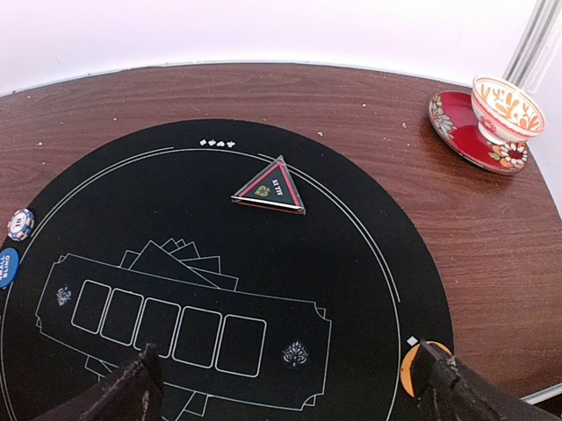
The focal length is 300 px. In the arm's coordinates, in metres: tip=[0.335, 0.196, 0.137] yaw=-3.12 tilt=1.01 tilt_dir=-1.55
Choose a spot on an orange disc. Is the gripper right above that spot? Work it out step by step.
Orange disc: pixel (407, 363)
Where the gripper would land: (290, 377)
Offset right in the image ≈ 0.091 m
Offset up in the image ≈ 0.003 m
Image right, in the arm's axes = (cos(yaw), sin(yaw)) = (cos(-3.12), sin(-3.12)) = (-1.000, -0.022)
Image up, in the arm's axes = (-sin(yaw), cos(yaw)) = (0.022, -1.000)
Move = offset right · image right + offset up · image up = 0.091 · (-1.000, -0.022) + 0.003 · (0.022, -1.000) = (-0.091, -0.005) m
Target = tip + move = (0.335, 0.196) + (-0.091, -0.005) = (0.244, 0.191) m
Distance to move = √((-0.091)² + (-0.005)²) = 0.091 m
Lined up (within 0.02 m)? 0.091 ≥ 0.02, so no
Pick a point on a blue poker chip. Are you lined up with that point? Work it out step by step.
Blue poker chip: pixel (26, 223)
Where the gripper would land: (290, 377)
Offset right in the image ≈ -0.298 m
Offset up in the image ≈ 0.123 m
Image right, in the arm's axes = (cos(yaw), sin(yaw)) = (cos(-3.12), sin(-3.12)) = (-1.000, -0.022)
Image up, in the arm's axes = (-sin(yaw), cos(yaw)) = (0.022, -1.000)
Move = offset right · image right + offset up · image up = -0.298 · (-1.000, -0.022) + 0.123 · (0.022, -1.000) = (0.301, -0.116) m
Target = tip + move = (0.335, 0.196) + (0.301, -0.116) = (0.636, 0.080) m
Distance to move = √(0.301² + (-0.116)²) = 0.323 m
Lined up (within 0.02 m)? 0.323 ≥ 0.02, so no
